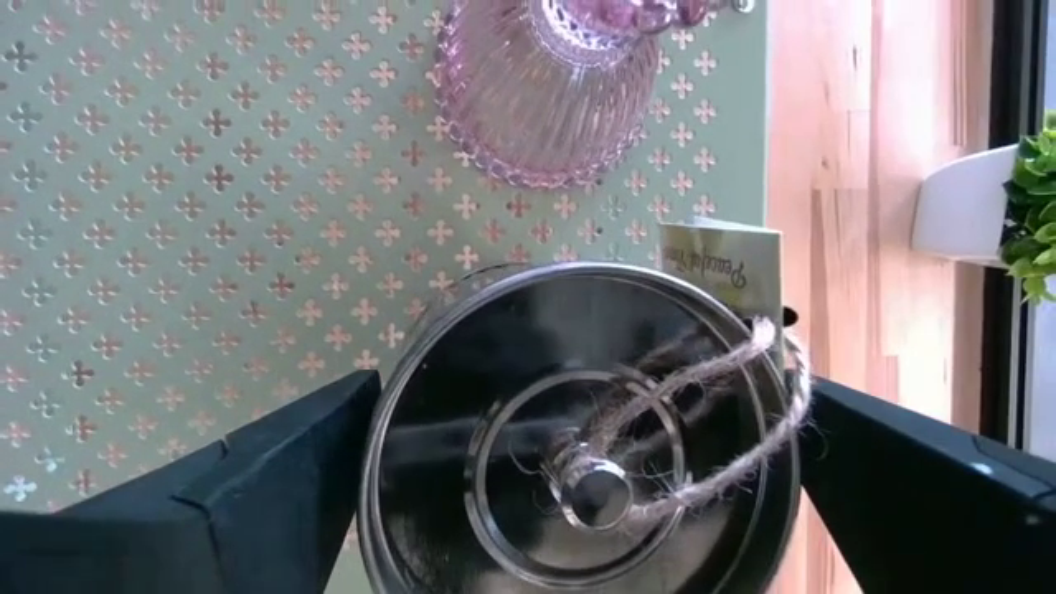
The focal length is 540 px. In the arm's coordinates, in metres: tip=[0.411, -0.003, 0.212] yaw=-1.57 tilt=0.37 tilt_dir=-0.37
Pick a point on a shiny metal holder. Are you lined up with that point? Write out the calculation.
Shiny metal holder: at (556, 439)
Spot straight below the gripper: (590, 388)
Offset right in the image ≈ -0.010 m
Offset up in the image ≈ -0.005 m
Image right, in the arm's axes = (cos(yaw), sin(yaw)) = (cos(-1.57), sin(-1.57)) = (0.001, -1.000)
Image up, in the arm's axes = (-sin(yaw), cos(yaw)) = (1.000, 0.001)
Move = offset right × image right + offset up × image up = -0.010 × (0.001, -1.000) + (-0.005) × (1.000, 0.001) = (-0.005, 0.010) m
Target = tip + move = (0.411, -0.003) + (-0.005, 0.010) = (0.406, 0.007) m
Distance to move = √((-0.005)² + 0.010²) = 0.011 m
Lined up (within 0.02 m)? 0.011 < 0.02, so yes
